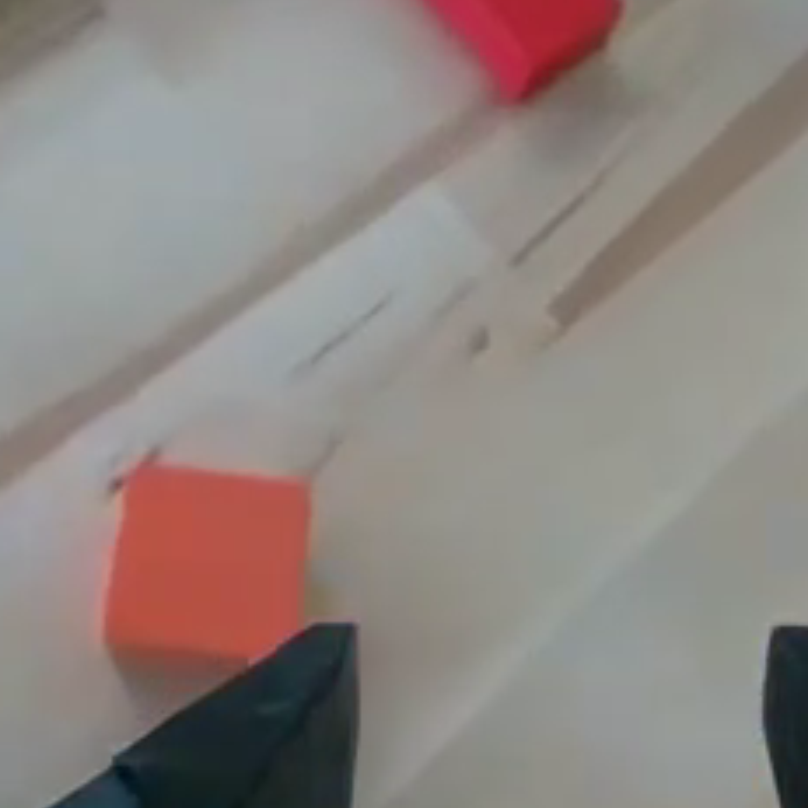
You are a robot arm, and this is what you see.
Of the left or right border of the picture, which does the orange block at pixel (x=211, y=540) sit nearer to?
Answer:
left
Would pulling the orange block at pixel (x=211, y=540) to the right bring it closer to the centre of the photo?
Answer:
yes
